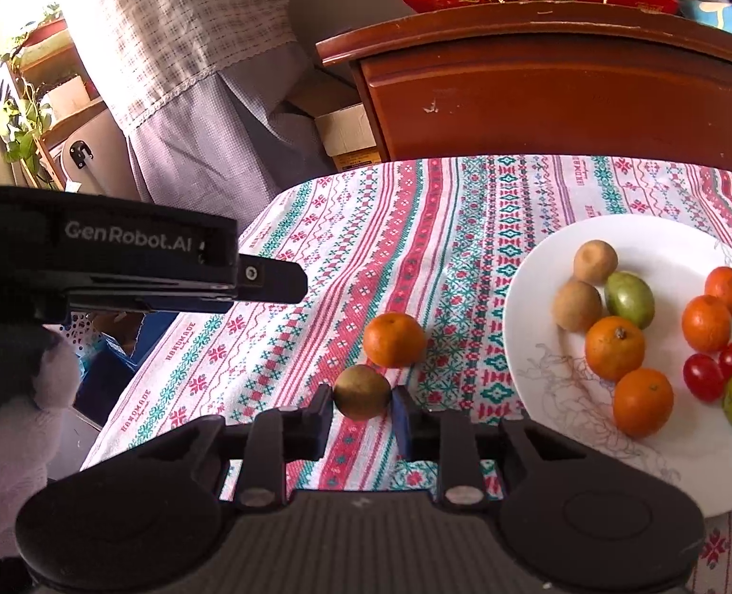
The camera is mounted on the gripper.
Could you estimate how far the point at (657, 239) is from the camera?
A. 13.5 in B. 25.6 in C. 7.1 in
C. 7.1 in

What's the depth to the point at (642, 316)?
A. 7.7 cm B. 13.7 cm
B. 13.7 cm

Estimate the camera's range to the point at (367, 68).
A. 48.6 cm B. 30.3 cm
B. 30.3 cm

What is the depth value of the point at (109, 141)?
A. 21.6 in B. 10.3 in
A. 21.6 in

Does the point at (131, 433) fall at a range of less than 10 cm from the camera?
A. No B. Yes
A. No

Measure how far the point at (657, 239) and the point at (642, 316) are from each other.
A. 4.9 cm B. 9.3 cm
B. 9.3 cm

